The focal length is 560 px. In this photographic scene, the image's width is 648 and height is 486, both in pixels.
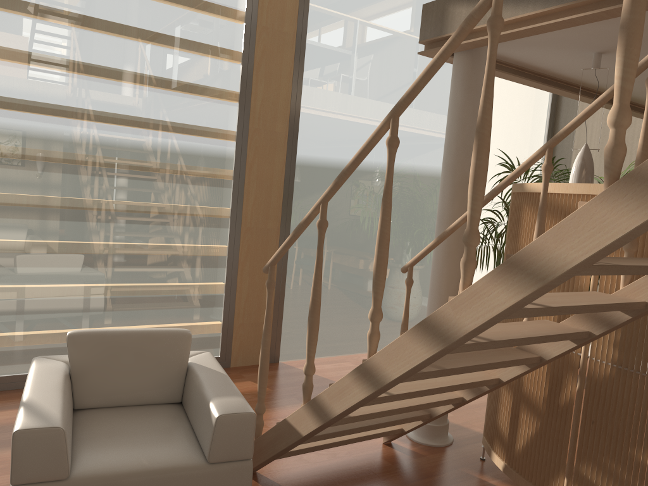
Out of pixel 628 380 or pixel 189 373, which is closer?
pixel 628 380

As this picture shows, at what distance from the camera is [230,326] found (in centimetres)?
459

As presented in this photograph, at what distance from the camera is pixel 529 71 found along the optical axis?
3.91m

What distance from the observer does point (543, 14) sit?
2776mm

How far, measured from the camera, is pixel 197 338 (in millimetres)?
4446

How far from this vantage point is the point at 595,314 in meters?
2.33

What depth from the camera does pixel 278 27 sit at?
451 centimetres

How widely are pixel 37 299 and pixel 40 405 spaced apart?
1845mm

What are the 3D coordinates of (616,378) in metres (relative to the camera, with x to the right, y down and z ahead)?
(1.26, 0.58, 2.42)

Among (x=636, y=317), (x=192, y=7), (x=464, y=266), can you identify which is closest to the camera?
(x=464, y=266)

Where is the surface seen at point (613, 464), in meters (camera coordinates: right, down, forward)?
(1.25, 0.96, 2.42)

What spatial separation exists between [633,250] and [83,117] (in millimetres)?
3378

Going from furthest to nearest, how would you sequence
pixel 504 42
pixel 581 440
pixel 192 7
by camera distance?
pixel 192 7 > pixel 504 42 > pixel 581 440

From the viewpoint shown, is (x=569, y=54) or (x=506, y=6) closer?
(x=506, y=6)

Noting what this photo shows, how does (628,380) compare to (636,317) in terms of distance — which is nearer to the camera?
(636,317)

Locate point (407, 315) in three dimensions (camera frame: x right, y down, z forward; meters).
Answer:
(0.49, 0.43, 3.33)

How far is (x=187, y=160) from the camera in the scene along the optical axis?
167 inches

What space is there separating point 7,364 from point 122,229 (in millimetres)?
1156

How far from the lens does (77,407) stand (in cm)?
259

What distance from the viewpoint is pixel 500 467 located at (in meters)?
3.02

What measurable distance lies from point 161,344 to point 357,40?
3.35 m

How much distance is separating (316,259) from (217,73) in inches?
95.3

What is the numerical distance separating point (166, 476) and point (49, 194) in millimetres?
2338
